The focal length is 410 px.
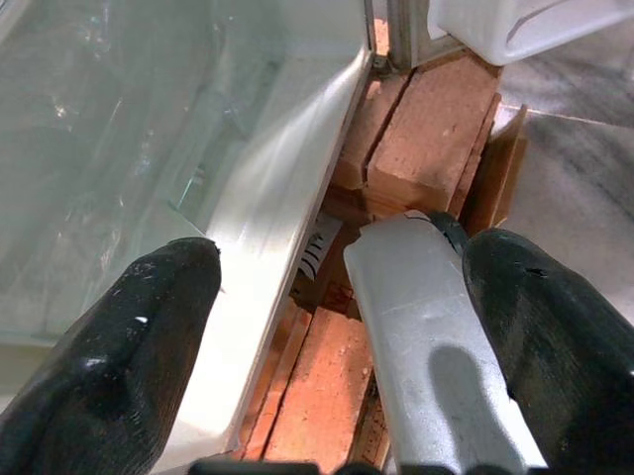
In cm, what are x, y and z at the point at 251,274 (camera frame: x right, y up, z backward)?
(-5.8, -3.3, -35.0)

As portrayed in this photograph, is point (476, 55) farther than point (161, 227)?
Yes

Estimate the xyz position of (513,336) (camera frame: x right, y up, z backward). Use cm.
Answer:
(3.8, -2.0, -8.0)

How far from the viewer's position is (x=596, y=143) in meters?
0.591

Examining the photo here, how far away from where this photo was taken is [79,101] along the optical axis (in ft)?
0.760

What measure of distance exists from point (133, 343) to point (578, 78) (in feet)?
2.530

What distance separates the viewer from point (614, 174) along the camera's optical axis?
0.569 m

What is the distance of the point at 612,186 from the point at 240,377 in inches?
22.13

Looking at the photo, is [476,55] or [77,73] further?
[476,55]

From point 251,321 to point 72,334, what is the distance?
281 mm

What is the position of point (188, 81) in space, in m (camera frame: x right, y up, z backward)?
(-0.100, 0.119, -0.311)

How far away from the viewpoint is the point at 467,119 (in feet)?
1.381

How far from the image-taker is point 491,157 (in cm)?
57.4

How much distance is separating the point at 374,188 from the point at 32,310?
33.7 cm

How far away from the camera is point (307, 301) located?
566 millimetres

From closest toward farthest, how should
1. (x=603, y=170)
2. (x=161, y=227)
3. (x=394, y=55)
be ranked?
1. (x=161, y=227)
2. (x=394, y=55)
3. (x=603, y=170)

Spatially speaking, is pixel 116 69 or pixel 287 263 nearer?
pixel 116 69

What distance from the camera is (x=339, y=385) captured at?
0.472 metres

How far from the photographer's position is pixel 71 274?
260 millimetres

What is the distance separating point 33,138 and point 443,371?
23.3 centimetres

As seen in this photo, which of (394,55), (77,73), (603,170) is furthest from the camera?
(603,170)

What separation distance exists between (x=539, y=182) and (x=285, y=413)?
0.473 meters

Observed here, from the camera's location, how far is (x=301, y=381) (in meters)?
0.479
